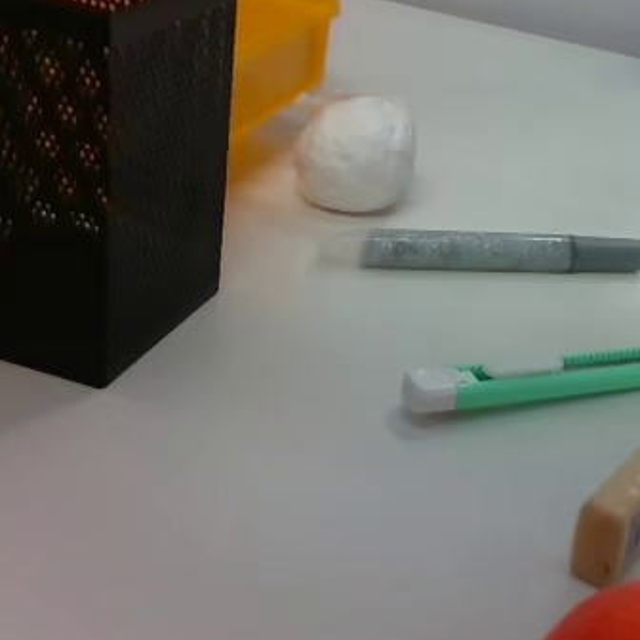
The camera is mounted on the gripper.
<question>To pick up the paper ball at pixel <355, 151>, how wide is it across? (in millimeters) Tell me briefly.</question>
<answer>Around 48 mm, I'd say.</answer>
